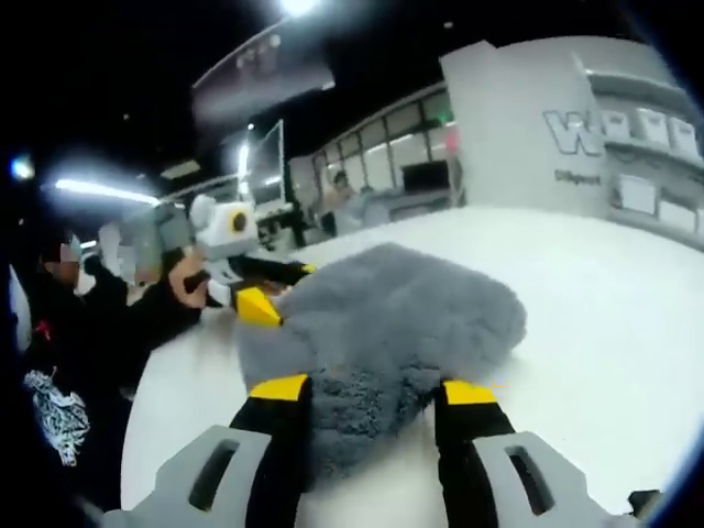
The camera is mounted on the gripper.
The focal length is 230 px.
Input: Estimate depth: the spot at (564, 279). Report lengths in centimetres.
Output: 24.3
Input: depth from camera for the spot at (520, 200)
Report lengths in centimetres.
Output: 213.1
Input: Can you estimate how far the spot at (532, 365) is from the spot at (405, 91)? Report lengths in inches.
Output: 170.8
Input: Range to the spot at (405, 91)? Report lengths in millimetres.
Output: 3041
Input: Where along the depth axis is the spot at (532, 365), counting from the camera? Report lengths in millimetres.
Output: 143
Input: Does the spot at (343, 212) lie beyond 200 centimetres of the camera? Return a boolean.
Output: true
